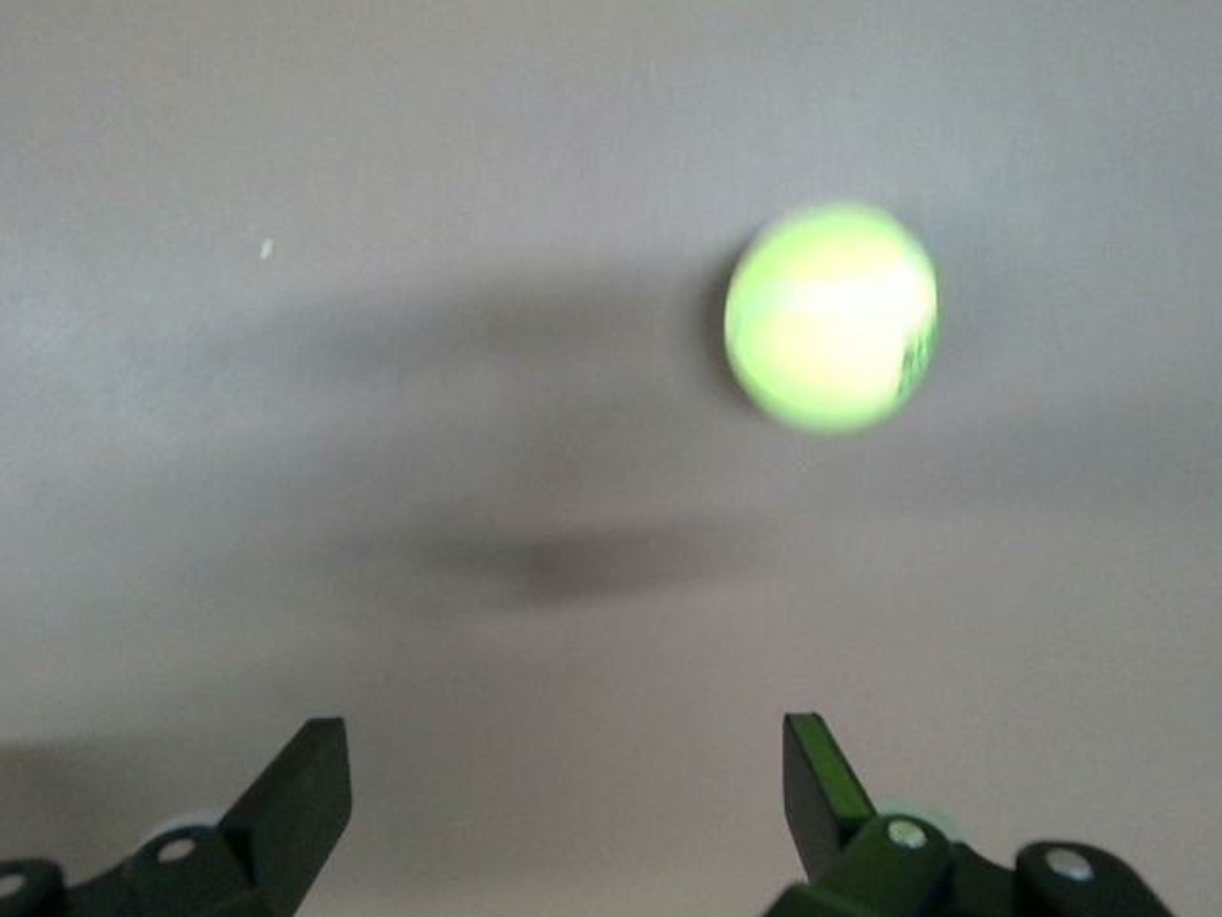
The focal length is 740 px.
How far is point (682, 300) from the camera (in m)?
0.283
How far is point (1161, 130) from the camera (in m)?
0.255
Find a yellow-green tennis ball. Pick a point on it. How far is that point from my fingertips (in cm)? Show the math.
Where the fingertips would meet: pixel (567, 730), depth ~ 16.4 cm
Yellow-green tennis ball: pixel (833, 291), depth ~ 22.4 cm
Ahead = object depth - fingertip depth = 22.4 - 16.4 = 6.0 cm
Right of the fingertips ~ 7.7 cm
Down from the fingertips ~ -11.1 cm
Total distance = sqrt(ahead**2 + right**2 + down**2) = sqrt(6.0**2 + 7.7**2 + (-11.1)**2) = 14.8 cm
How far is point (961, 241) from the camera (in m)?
0.269
